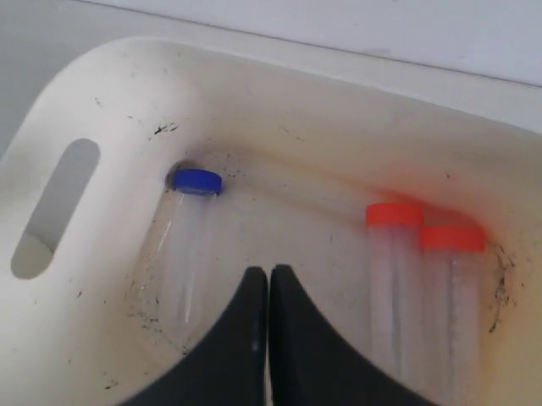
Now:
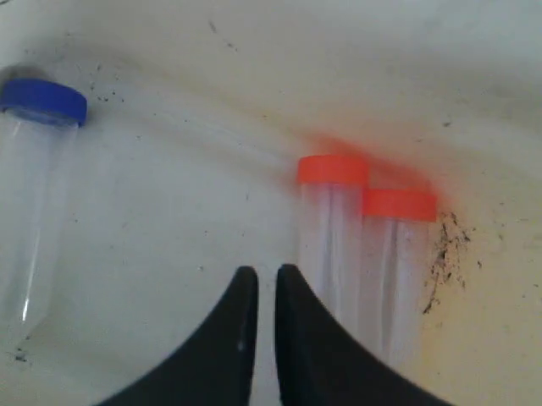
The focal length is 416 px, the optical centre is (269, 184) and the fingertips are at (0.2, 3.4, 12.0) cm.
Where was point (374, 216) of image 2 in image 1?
[430, 248]
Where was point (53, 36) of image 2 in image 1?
[200, 141]
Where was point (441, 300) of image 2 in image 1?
[502, 320]
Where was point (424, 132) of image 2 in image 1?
[442, 181]
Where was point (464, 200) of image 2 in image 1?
[503, 233]
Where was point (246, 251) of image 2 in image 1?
[331, 279]
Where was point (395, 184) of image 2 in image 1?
[446, 222]
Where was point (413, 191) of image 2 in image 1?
[460, 227]
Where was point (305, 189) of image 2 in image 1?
[372, 230]
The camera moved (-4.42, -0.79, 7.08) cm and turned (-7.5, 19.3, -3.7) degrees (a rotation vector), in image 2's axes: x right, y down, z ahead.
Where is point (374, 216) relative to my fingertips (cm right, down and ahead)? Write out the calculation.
Same point in image 1: (430, 248)
Lens distortion: small
With the camera's turn undone = (430, 248) rotated by (7.5, -19.3, 3.7) degrees = (279, 195)
Disparity in x = 279 - 374 = -95 px
Pixels from centre = 279 - 269 = 10 px
Depth = (focal length × move right - pixels from centre × move ahead) / disparity = (416 × (-4.42) - 10 × 7.08) / (-95) = (-1838.72 - 70.8) / (-95) = -1909.52 / (-95) = 20.1 cm
Right of the camera = (x - centre x) × depth / focal length = (374 - 269) × 20.1 / 416 = 5.1 cm
Down from the camera = (y - centre y) × depth / focal length = (216 - 184) × 20.1 / 416 = 1.5 cm
Offset = (right, down, depth) - fingertips = (5.1, 1.5, 20.1) - (0.2, 3.4, 12.0) = (4.9, -1.9, 8.1) cm
Would the fingertips close on that exact spot? no
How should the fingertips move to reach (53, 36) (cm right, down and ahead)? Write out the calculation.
Same point in image 1: (200, 141)
Lens distortion: small
With the camera's turn undone = (200, 141) rotated by (7.5, -19.3, 3.7) degrees = (43, 65)
Disparity in y = 65 - 36 = 29 px
Pixels from centre = 65 - 184 = -119 px
Depth = (focal length × move down - pixels from centre × move ahead) / disparity = (416 × (-0.79) - (-119) × 7.08) / 29 = (-328.64 - (-842.52)) / 29 = 513.88 / 29 = 17.7 cm
Right of the camera = (x - centre x) × depth / focal length = (53 - 269) × 17.7 / 416 = -9.2 cm
Down from the camera = (y - centre y) × depth / focal length = (36 - 184) × 17.7 / 416 = -6.3 cm
Offset = (right, down, depth) - fingertips = (-9.2, -6.3, 17.7) - (0.2, 3.4, 12.0) = (-9.4, -9.7, 5.7) cm
Would the fingertips close on that exact spot? no
